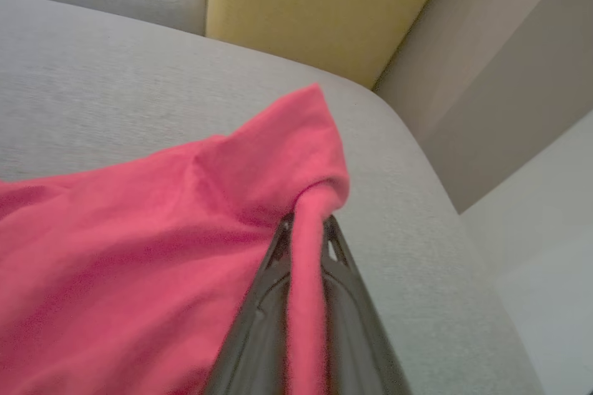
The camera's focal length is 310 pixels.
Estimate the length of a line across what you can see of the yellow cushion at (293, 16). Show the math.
Real size ≈ 31.4 cm
Edges: (207, 16), (416, 16)
Size in pixels = 416 - 207 = 209 px
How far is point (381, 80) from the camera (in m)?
0.581
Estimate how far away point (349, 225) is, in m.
0.252
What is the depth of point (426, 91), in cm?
47.6
